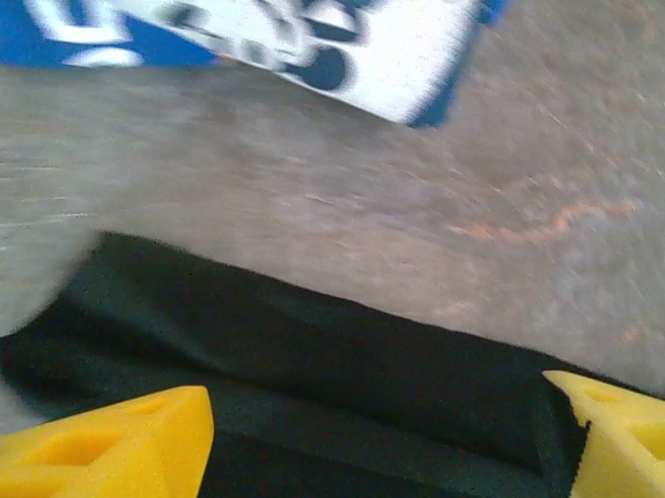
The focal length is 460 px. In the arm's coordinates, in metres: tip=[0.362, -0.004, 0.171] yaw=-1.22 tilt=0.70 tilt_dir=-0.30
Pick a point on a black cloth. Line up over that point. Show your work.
Black cloth: pixel (345, 402)
Where the gripper would land: (235, 321)
Gap right in the picture ~ 0.060 m
Gap up in the picture ~ -0.049 m
Picture right, in the arm's axes = (cos(yaw), sin(yaw)) = (cos(-1.22), sin(-1.22)) = (0.344, -0.939)
Picture up, in the arm's axes = (-sin(yaw), cos(yaw)) = (0.939, 0.344)
Move = gap right * picture right + gap up * picture up = 0.060 * (0.344, -0.939) + (-0.049) * (0.939, 0.344) = (-0.025, -0.073) m
New position = tip + move = (0.362, -0.004) + (-0.025, -0.073) = (0.337, -0.077) m
Distance to move = sqrt((-0.025)**2 + (-0.073)**2) = 0.077 m
Lined up already (within 0.02 m)? 0.077 >= 0.02, so no
